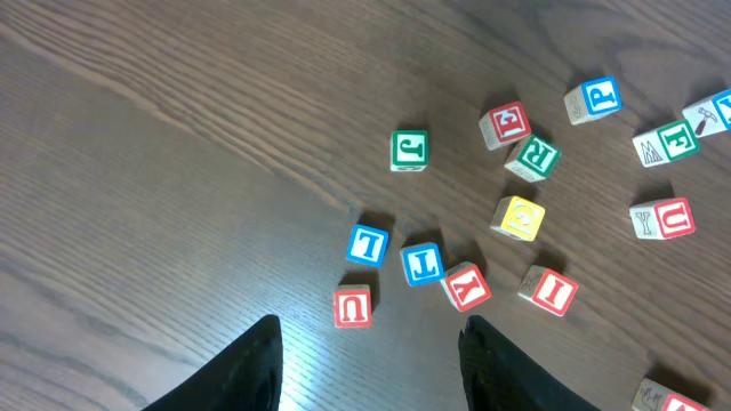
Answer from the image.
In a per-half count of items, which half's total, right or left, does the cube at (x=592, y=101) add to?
right
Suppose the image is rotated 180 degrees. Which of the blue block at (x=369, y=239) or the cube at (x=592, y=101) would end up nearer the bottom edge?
the cube
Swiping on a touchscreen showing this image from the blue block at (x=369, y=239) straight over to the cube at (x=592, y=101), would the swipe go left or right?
right
